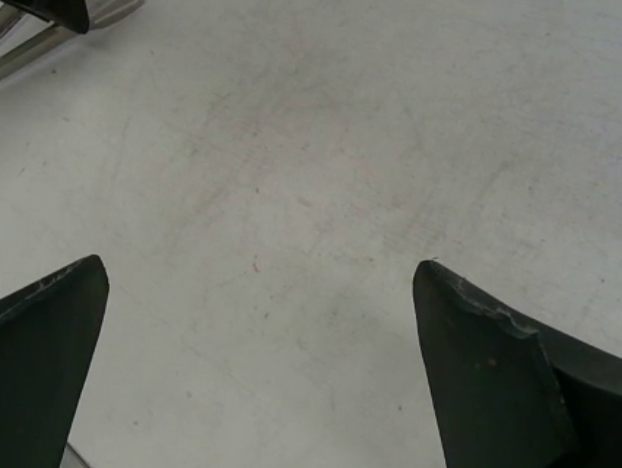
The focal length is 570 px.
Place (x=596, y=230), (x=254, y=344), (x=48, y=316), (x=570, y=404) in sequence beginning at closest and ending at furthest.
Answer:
(x=570, y=404), (x=48, y=316), (x=596, y=230), (x=254, y=344)

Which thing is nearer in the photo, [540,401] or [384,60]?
[540,401]

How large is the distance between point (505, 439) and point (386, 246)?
0.842 feet

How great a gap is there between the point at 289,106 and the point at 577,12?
20.2 centimetres

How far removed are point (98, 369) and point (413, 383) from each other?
0.203 metres

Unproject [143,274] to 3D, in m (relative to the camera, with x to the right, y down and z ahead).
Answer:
(-0.116, 0.028, 0.392)

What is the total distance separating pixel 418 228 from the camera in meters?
0.348

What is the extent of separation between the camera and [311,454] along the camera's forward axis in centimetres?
31.1

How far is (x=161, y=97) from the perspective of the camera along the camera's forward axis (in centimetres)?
46.0

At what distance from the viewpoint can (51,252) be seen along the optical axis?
425mm

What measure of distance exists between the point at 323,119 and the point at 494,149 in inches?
4.64

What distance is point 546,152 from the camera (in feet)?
1.129

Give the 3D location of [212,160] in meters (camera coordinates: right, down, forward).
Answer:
(-0.073, -0.054, 0.416)

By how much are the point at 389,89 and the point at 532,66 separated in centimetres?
9.3

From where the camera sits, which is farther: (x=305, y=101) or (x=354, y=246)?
(x=305, y=101)

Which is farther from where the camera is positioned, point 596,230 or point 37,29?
point 37,29

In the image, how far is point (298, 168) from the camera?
391mm

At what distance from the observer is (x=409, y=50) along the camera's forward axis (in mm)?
405

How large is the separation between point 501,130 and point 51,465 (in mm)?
317

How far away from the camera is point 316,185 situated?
38.2 cm

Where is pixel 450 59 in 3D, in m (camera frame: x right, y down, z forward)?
(0.095, -0.120, 0.392)

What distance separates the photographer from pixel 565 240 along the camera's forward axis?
1.050ft

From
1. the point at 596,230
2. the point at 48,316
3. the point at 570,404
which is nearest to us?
the point at 570,404
